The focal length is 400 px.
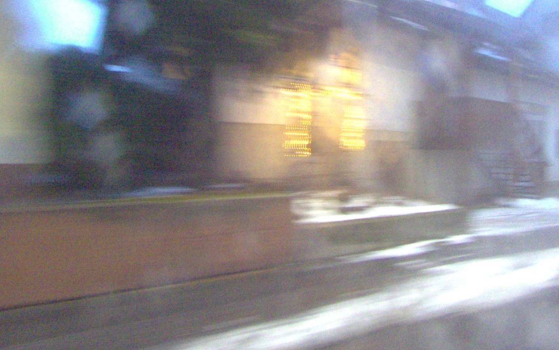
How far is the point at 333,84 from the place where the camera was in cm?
823

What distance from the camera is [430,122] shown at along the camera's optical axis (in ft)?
31.0

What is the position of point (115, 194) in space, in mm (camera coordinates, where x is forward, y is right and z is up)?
(4078, -1642, -187)

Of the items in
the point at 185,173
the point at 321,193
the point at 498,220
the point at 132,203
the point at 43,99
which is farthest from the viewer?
the point at 498,220

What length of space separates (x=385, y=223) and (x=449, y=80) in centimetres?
669

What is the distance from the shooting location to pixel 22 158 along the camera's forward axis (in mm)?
4359

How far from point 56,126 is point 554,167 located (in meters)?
17.4

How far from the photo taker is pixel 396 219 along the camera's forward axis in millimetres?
6024

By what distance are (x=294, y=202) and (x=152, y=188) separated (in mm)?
1692

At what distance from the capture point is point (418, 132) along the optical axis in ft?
31.5

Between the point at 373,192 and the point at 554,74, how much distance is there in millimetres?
12194

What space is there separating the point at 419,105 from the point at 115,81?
6965 millimetres

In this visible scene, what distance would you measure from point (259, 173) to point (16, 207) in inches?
165

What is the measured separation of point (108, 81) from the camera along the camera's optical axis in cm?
509

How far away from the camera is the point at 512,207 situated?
9.57 meters

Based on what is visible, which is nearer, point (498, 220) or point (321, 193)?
point (321, 193)

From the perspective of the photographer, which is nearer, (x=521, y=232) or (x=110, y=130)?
(x=110, y=130)

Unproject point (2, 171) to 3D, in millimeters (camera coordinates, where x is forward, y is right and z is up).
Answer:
(4249, -2873, 36)

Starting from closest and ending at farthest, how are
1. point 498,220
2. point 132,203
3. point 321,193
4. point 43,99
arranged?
point 132,203 → point 43,99 → point 321,193 → point 498,220

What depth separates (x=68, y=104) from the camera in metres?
4.63

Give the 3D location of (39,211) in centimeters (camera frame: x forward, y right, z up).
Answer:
(359, -209, -30)

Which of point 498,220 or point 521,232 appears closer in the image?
point 521,232

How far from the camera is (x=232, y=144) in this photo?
7011mm
